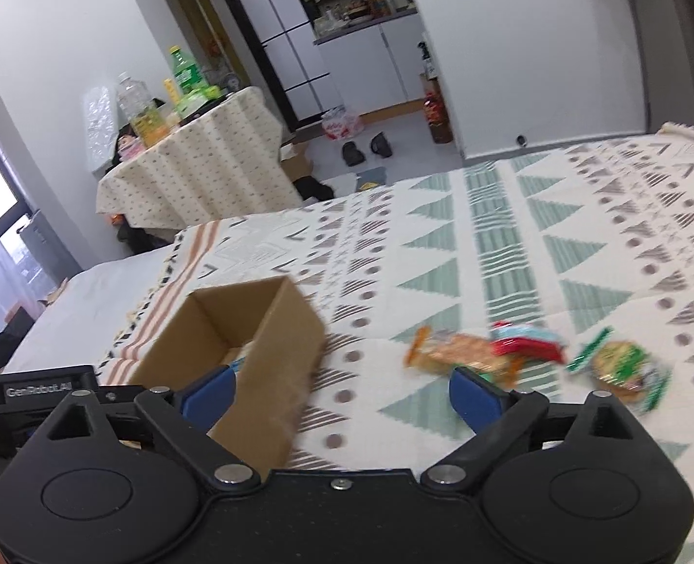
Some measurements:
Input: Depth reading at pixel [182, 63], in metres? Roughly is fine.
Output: 0.9
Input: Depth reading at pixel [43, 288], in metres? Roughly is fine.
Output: 2.0
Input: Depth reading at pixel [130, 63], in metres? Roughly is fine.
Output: 1.3
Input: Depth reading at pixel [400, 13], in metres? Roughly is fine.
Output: 2.0
